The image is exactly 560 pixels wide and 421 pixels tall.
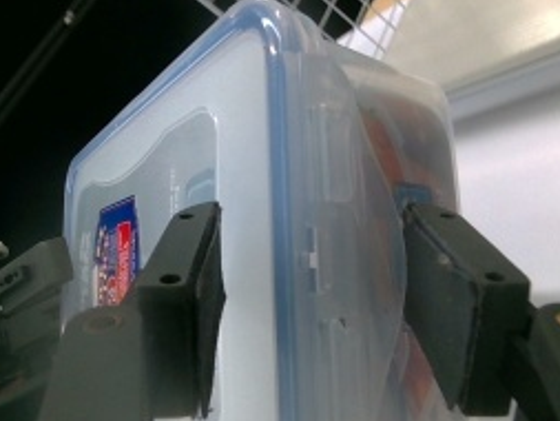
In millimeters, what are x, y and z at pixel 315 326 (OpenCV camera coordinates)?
(7, 22, 91)

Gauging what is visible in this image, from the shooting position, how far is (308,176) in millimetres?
97

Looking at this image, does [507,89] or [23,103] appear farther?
[23,103]

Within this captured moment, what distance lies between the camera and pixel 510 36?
268 millimetres

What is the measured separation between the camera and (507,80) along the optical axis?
0.872 feet

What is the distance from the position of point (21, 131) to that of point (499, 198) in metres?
1.103

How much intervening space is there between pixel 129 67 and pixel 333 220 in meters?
1.241

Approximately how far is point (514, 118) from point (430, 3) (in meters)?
0.169

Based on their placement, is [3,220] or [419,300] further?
[3,220]

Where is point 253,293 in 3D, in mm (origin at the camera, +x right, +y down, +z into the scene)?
(-6, 17, 100)

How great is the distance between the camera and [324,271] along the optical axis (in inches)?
3.68

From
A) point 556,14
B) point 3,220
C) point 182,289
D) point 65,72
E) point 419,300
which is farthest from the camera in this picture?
point 65,72

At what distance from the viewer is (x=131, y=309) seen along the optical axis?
0.239 feet

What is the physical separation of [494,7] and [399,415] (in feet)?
0.919

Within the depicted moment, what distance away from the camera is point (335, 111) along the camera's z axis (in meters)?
0.105

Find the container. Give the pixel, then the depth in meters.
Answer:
(302,136), 0.100 meters

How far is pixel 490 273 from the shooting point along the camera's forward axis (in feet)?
0.247

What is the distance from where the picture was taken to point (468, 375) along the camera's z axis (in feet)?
0.252
